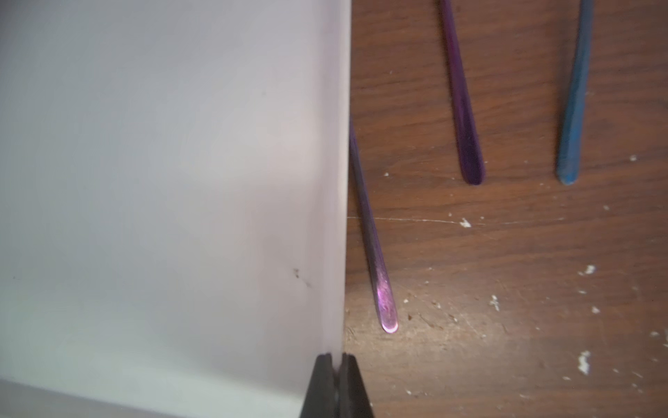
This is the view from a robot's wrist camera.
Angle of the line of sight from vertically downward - 2 deg
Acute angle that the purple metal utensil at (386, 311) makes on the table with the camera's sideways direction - 76 deg
